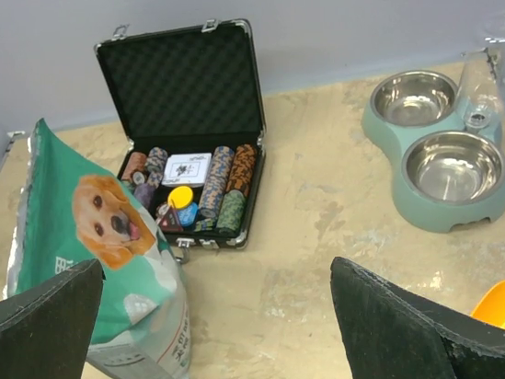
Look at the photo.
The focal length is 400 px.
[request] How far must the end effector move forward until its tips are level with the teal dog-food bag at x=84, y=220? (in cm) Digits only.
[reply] 20.3
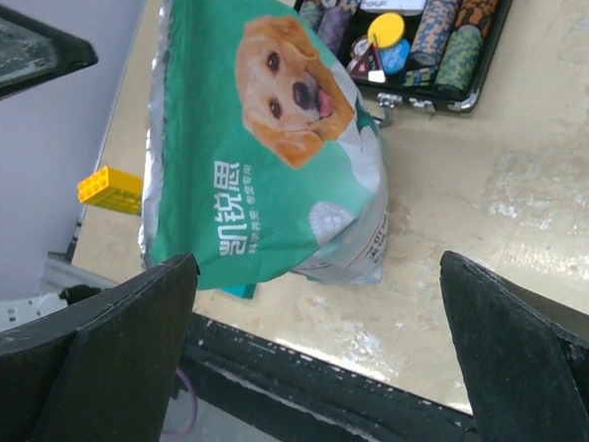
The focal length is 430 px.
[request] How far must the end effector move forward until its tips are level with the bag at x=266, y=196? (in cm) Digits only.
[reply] 12.5
